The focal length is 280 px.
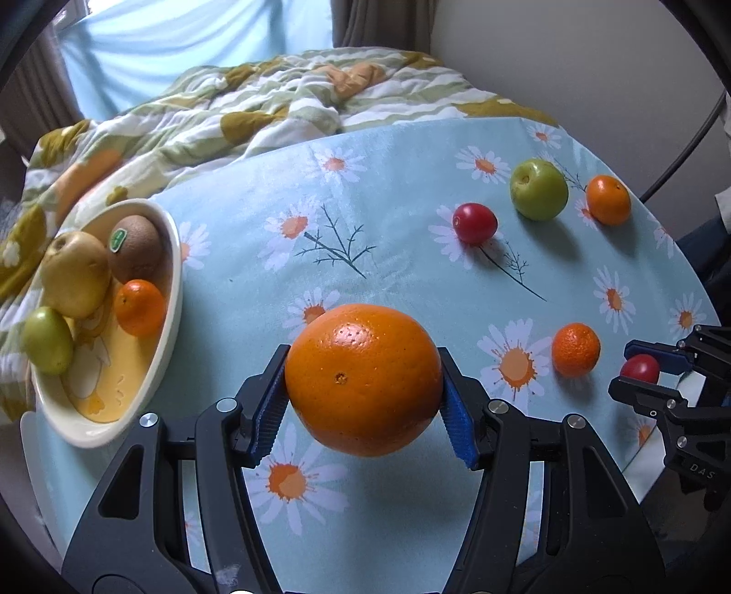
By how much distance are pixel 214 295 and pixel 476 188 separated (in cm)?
23.0

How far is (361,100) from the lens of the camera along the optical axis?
65.7 cm

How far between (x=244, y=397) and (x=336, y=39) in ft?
4.895

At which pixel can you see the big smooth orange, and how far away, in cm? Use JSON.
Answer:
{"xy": [365, 379], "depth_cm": 8.1}

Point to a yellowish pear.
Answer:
(76, 273)

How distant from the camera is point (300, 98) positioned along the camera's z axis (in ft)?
1.777

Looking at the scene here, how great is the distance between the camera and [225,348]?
15.7 cm

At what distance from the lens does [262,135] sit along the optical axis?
0.446m

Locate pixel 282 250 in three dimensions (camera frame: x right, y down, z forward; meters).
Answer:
(-0.057, -0.020, 0.192)

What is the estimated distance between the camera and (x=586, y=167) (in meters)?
0.254

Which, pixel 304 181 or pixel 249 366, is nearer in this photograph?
pixel 249 366

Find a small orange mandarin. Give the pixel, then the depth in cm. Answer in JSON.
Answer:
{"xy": [139, 307], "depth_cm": 13.1}

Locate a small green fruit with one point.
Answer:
(47, 341)

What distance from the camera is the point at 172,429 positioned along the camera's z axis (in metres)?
0.063

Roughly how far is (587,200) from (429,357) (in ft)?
0.908

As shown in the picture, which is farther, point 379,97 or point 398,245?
point 379,97

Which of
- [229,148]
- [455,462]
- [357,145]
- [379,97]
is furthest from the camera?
[379,97]

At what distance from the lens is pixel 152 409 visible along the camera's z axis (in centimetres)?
13.3

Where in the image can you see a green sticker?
(117, 241)

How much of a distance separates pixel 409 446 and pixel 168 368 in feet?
0.521

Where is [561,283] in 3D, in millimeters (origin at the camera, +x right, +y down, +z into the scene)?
(158, 3, 185)

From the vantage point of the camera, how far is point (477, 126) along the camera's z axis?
0.934 feet
